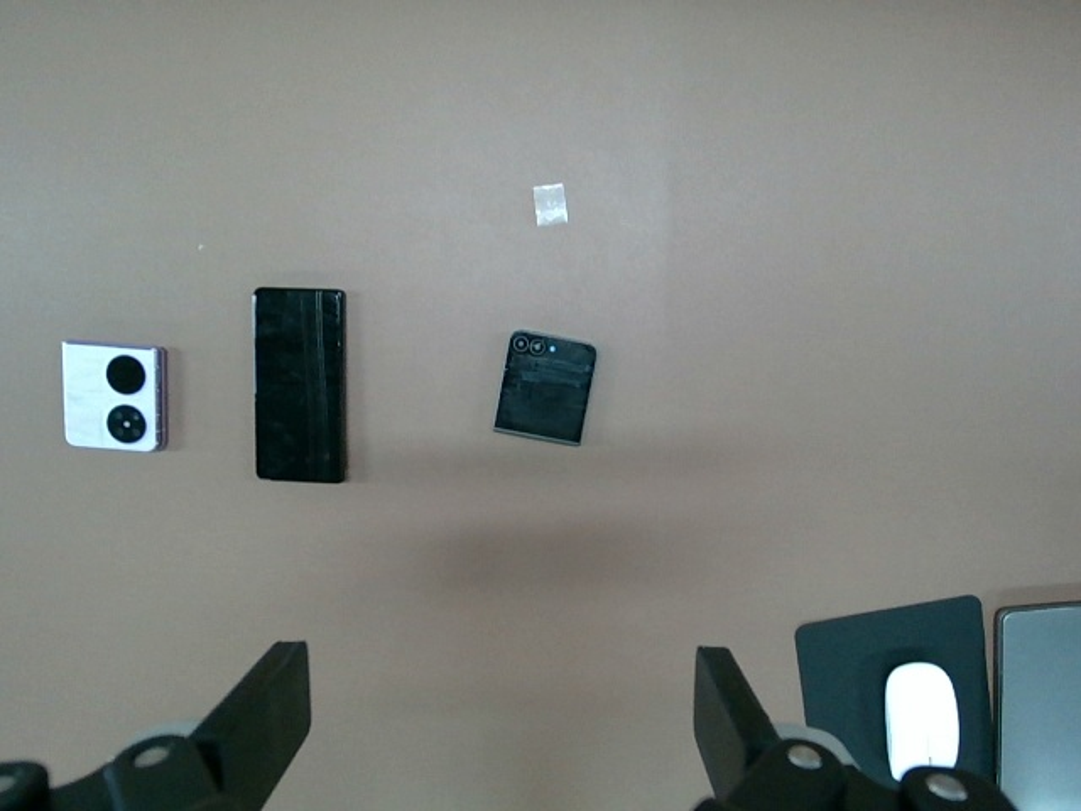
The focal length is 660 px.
Tell me if the lavender-white square phone at (117, 396) is wider than 20 cm. (yes/no) no
Tell me if the small black flip phone at (548, 389) is wider than 10 cm. (yes/no) no
Tell me if the long black slab phone at (301, 386) is wider than 10 cm. (yes/no) no
How long do you think the long black slab phone at (301, 386) is? Round it. 15 cm
